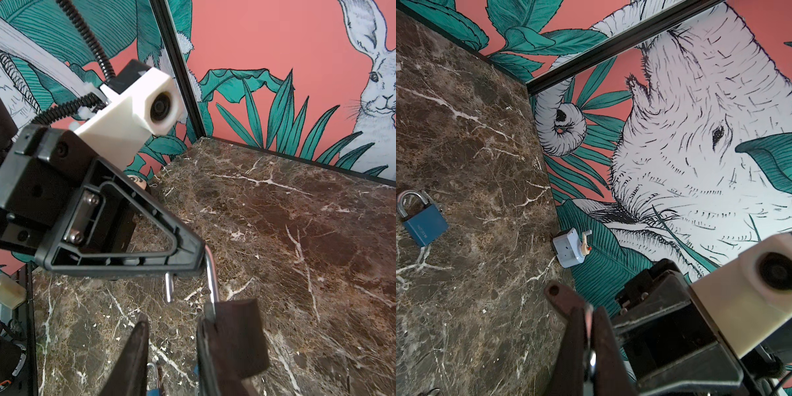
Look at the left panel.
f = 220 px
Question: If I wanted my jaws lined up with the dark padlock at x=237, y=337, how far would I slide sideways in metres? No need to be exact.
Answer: The left/right displacement of the dark padlock at x=237, y=337 relative to the tool tip is 0.03 metres right.

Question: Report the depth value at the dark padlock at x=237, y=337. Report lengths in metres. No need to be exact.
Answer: Looking through the camera, the dark padlock at x=237, y=337 is about 0.09 metres away.

